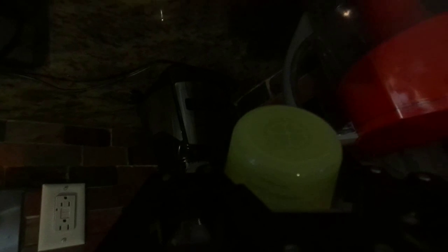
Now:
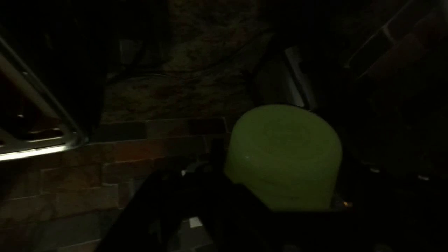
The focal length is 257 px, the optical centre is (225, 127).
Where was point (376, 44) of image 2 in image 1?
[258, 93]
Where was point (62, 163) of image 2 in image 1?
out of view
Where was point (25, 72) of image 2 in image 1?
out of view
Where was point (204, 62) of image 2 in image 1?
[90, 74]
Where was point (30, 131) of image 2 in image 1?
out of view
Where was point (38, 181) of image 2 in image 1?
out of view
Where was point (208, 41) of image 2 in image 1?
[95, 56]
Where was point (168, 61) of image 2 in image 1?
[44, 66]
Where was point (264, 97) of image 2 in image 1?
[150, 122]
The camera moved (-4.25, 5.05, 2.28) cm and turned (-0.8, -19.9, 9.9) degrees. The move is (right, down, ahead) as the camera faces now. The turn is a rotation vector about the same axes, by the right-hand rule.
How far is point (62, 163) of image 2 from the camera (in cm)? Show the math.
Match in image 1: out of view, so can't triangulate
Depth ~ 51.2 cm
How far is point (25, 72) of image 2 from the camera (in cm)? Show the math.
Match in image 1: out of view, so can't triangulate
Depth ~ 16.8 cm
